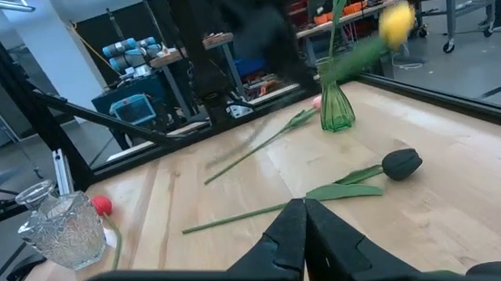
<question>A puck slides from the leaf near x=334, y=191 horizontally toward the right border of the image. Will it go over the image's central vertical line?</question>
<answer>no</answer>
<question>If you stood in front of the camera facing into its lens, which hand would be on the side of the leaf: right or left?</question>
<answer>left</answer>
